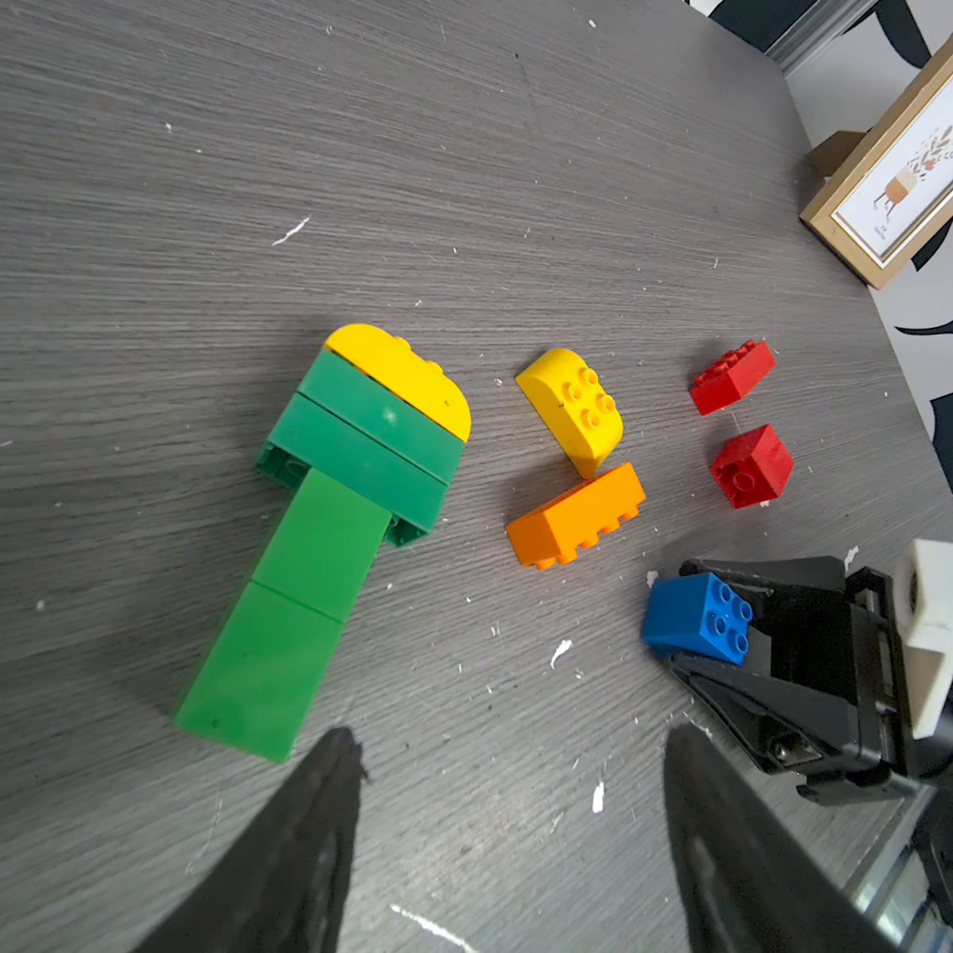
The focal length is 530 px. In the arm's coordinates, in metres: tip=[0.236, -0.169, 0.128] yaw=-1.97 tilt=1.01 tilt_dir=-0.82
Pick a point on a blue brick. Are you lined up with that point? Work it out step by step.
Blue brick: pixel (698, 613)
Spot straight below the gripper: (321, 737)
Error right in the picture: about 0.163 m
Error up in the picture: about 0.047 m
Picture right, in the arm's axes = (cos(yaw), sin(yaw)) = (cos(-1.97), sin(-1.97)) = (-0.389, -0.921)
Picture up, in the arm's axes = (-sin(yaw), cos(yaw)) = (0.921, -0.389)
Move = error right * picture right + error up * picture up = 0.163 * (-0.389, -0.921) + 0.047 * (0.921, -0.389) = (-0.020, -0.168) m
New position = tip + move = (0.236, -0.169) + (-0.020, -0.168) = (0.216, -0.337) m
Distance to move = sqrt((-0.020)^2 + (-0.168)^2) = 0.169 m
Lined up (within 0.02 m)? 0.169 >= 0.02, so no
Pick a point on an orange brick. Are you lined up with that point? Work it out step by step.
Orange brick: pixel (565, 524)
Spot straight below the gripper: (321, 737)
Error right in the picture: about 0.084 m
Error up in the picture: about 0.076 m
Picture right, in the arm's axes = (cos(yaw), sin(yaw)) = (cos(-1.97), sin(-1.97)) = (-0.389, -0.921)
Picture up, in the arm's axes = (-sin(yaw), cos(yaw)) = (0.921, -0.389)
Move = error right * picture right + error up * picture up = 0.084 * (-0.389, -0.921) + 0.076 * (0.921, -0.389) = (0.037, -0.107) m
New position = tip + move = (0.236, -0.169) + (0.037, -0.107) = (0.273, -0.276) m
Distance to move = sqrt(0.037^2 + (-0.107)^2) = 0.113 m
Lined up (within 0.02 m)? 0.113 >= 0.02, so no
